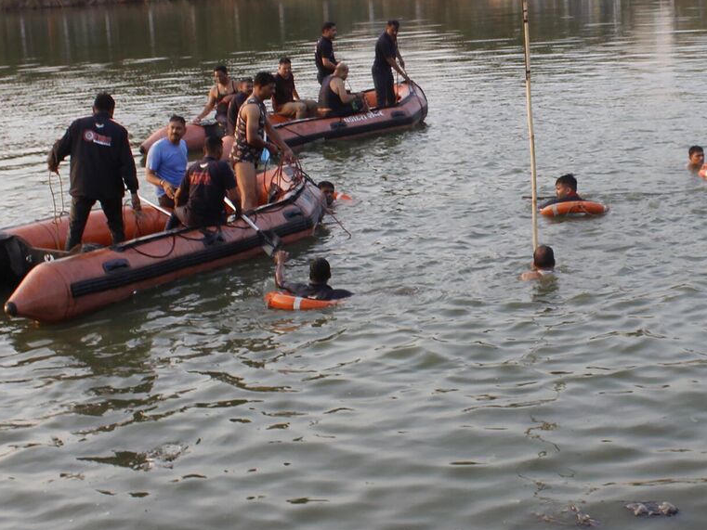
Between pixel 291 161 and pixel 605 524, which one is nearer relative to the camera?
pixel 605 524

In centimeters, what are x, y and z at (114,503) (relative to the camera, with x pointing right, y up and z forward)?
(-145, -146, 848)

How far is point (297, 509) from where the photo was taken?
8.04 metres

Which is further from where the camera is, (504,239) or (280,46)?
(280,46)

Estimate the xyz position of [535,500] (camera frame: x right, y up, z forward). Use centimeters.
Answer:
(106, -137, 770)

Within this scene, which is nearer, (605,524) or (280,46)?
(605,524)

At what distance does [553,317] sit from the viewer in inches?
431

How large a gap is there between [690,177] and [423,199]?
10.7ft

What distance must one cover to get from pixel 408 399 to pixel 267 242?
4703 millimetres

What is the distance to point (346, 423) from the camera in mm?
9247

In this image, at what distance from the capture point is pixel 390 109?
21860 millimetres

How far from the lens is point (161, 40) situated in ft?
149

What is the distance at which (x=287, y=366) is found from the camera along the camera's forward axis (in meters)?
10.6

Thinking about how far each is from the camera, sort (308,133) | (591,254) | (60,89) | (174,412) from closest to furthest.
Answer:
1. (174,412)
2. (591,254)
3. (308,133)
4. (60,89)

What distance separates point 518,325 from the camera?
35.6 feet

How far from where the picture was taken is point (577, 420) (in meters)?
8.76

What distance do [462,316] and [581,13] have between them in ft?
115

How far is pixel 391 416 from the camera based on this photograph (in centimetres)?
926

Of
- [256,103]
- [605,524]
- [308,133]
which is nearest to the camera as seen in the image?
[605,524]

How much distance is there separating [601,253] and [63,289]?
501 centimetres

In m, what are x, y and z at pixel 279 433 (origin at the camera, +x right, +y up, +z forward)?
(-0.49, -1.14, 9.25)

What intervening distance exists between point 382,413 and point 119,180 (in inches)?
206

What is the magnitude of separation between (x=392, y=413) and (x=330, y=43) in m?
13.7
